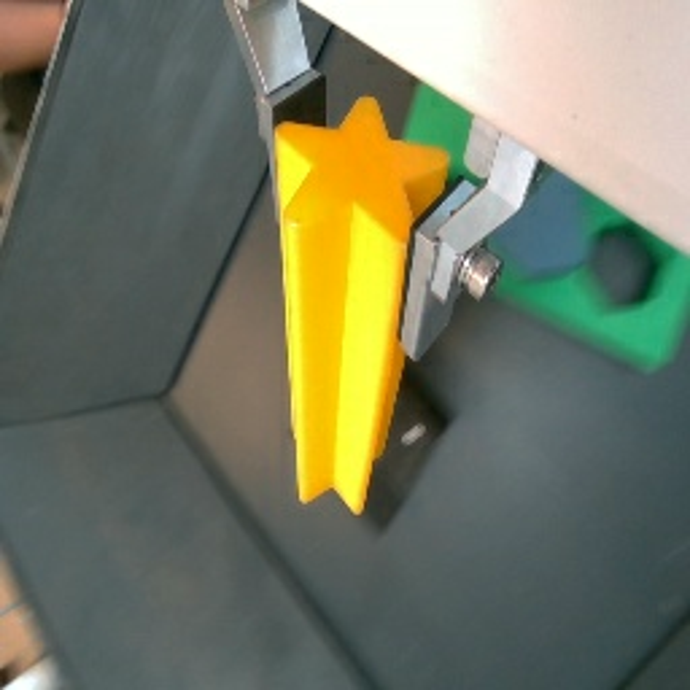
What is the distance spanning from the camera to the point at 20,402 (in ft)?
1.659

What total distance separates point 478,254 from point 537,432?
30.9cm

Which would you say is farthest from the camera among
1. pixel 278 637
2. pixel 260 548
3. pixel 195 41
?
pixel 260 548

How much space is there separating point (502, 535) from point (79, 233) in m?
0.494

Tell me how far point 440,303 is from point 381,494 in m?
0.312

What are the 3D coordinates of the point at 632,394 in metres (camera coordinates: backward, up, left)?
(-0.344, -0.031, -0.243)

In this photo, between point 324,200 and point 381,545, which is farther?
point 381,545

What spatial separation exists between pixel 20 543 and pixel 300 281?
50.0 cm

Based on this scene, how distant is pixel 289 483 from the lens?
47.7 centimetres

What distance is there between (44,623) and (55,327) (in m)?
0.239

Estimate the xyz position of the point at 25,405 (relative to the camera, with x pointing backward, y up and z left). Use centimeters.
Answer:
(-50.9, -5.6, 38.1)

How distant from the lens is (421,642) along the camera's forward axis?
41.8 centimetres

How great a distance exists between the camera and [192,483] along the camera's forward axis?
505 mm

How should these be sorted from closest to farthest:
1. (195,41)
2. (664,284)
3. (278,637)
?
(664,284), (195,41), (278,637)

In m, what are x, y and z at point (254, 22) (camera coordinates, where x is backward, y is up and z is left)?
(-0.126, 0.073, 0.025)

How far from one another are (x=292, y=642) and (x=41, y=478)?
32.6cm

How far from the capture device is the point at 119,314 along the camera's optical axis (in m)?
0.495

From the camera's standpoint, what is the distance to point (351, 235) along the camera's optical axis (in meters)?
0.132

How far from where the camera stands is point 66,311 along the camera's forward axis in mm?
481

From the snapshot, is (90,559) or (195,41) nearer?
(195,41)

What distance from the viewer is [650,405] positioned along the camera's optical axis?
33.8cm

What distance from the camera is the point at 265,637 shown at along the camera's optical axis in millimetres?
443
